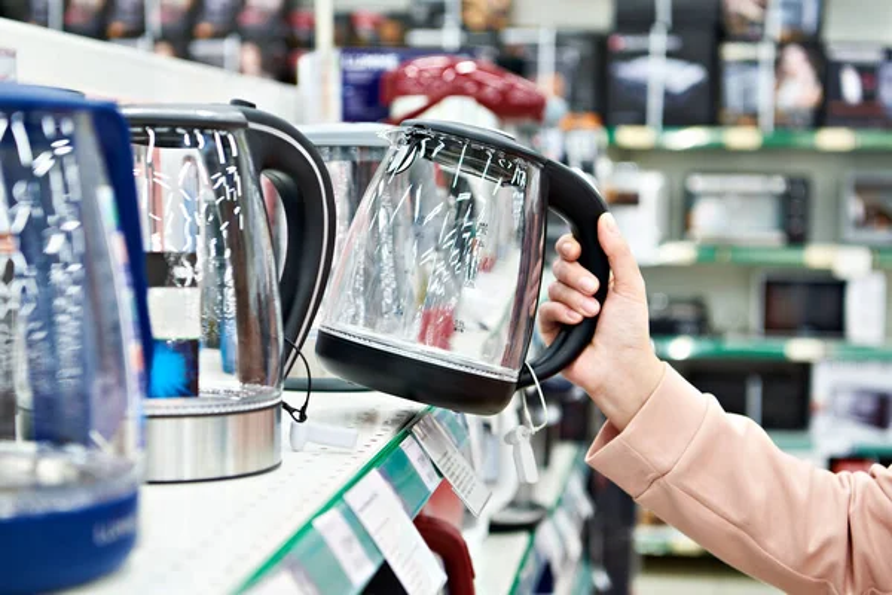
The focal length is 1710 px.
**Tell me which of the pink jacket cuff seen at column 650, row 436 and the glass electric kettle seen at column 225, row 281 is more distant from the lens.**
the pink jacket cuff

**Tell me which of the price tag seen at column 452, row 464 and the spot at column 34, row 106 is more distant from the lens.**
the price tag seen at column 452, row 464

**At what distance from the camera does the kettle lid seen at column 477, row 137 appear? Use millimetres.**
1065mm

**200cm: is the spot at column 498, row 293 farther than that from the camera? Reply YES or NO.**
NO

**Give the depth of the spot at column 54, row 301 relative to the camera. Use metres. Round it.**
0.80m

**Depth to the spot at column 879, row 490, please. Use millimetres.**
1311mm

